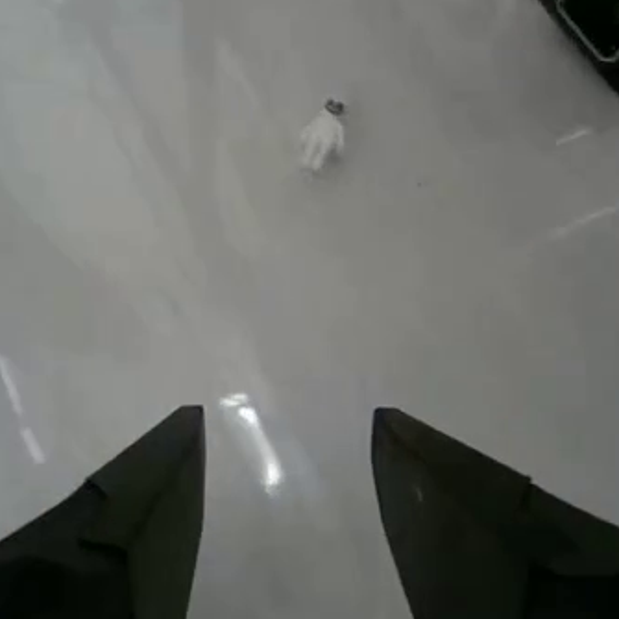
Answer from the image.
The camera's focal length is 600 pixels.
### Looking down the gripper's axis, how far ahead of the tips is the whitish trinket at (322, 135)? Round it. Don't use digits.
Nineteen centimetres.

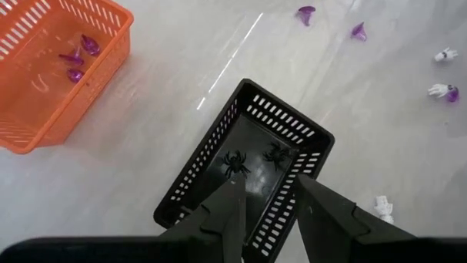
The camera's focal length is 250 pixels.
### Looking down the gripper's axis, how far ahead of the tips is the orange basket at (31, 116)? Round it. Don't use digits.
Fourteen centimetres.

